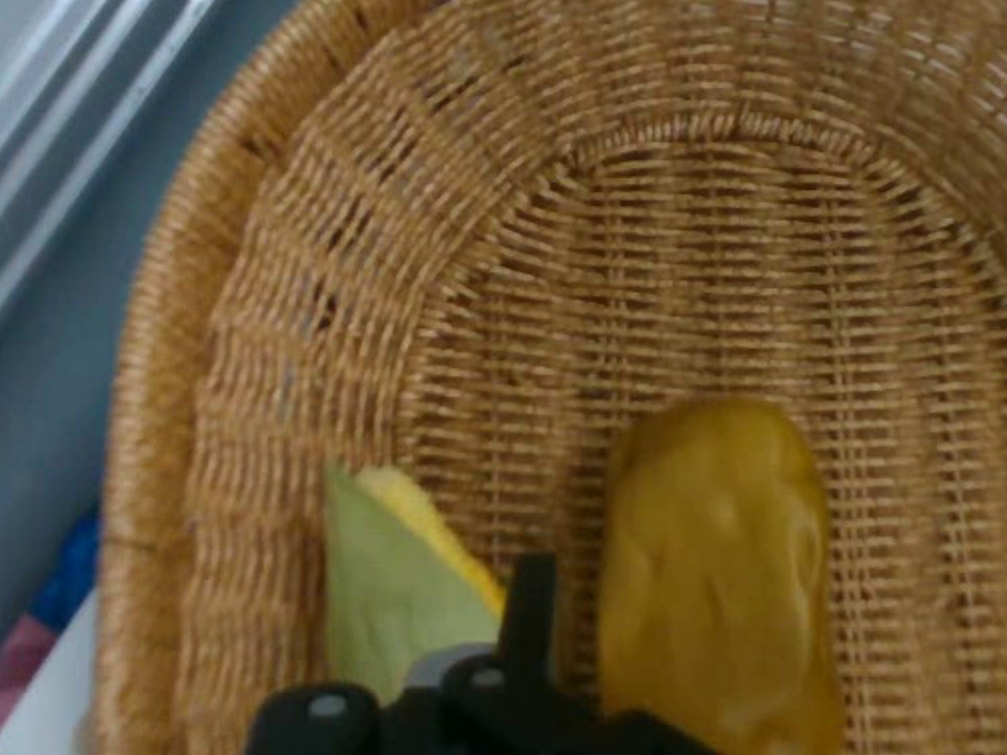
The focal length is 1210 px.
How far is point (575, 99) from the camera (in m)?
0.335
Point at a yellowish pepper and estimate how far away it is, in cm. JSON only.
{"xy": [711, 597], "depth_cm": 26.0}
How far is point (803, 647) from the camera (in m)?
0.256
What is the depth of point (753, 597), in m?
0.259
